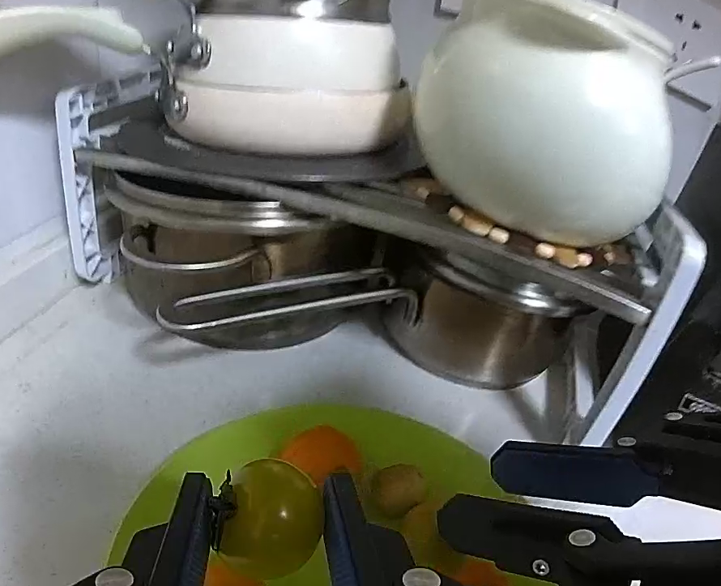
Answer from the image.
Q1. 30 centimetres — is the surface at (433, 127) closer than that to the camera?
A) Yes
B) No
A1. A

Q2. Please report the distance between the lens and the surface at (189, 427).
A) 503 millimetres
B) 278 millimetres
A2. B

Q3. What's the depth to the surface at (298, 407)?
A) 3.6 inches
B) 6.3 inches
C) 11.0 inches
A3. C

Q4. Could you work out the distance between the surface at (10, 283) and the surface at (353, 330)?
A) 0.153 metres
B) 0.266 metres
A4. B

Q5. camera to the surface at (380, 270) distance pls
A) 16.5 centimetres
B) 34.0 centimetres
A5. B

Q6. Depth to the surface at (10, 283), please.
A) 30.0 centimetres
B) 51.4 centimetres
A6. A

